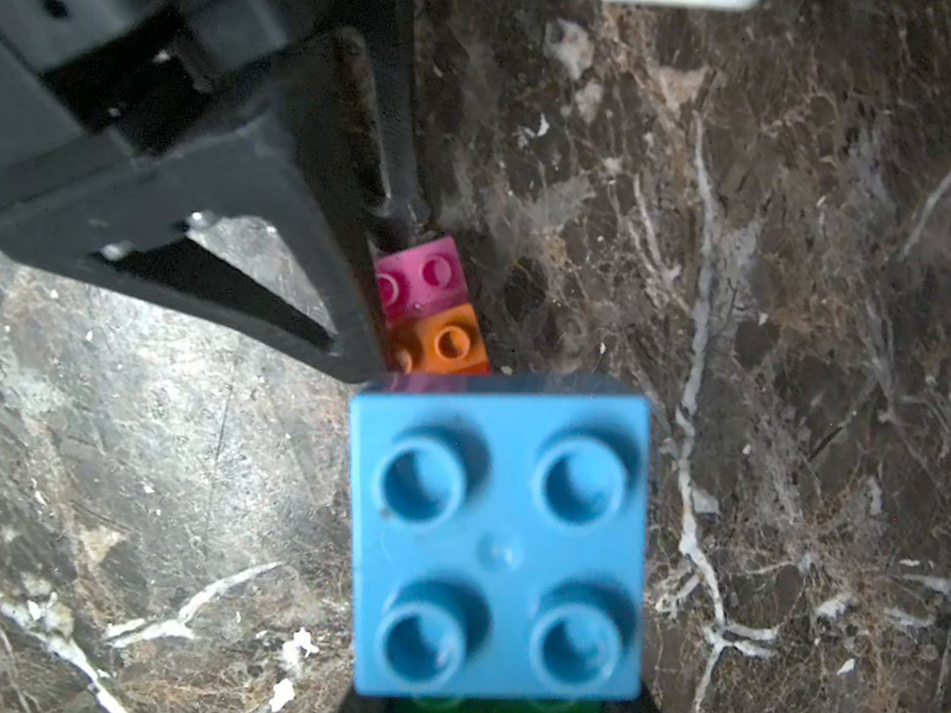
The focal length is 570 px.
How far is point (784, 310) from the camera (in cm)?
20.1
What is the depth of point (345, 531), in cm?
21.0
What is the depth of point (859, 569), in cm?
23.1
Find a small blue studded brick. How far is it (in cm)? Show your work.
Pixel: (496, 466)
Endpoints: (353, 537), (644, 537)
Apparent size = 644 - 353 = 291 px
Real size: about 3.5 cm
Distance from the camera = focal length * real size / apparent size = 570 * 3.5 / 291 = 6.9 cm
